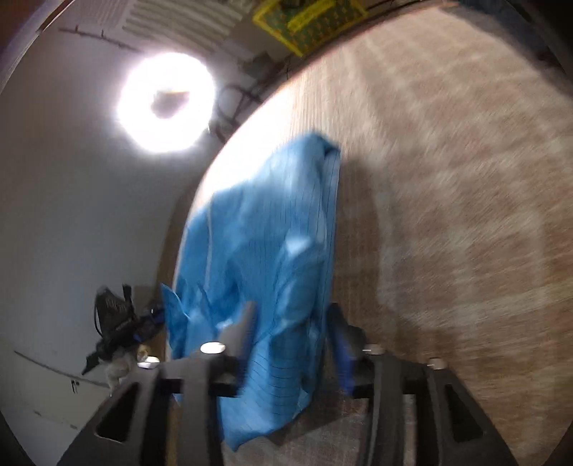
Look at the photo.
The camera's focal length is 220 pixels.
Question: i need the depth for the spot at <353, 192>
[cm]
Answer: 16.0 centimeters

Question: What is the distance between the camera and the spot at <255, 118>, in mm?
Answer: 435 millimeters

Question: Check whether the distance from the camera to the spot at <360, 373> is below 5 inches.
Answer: yes

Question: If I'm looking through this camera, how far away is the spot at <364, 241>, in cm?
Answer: 14.0 centimeters

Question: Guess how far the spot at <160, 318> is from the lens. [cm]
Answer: 35.1 centimeters

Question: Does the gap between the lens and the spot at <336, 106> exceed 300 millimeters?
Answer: no

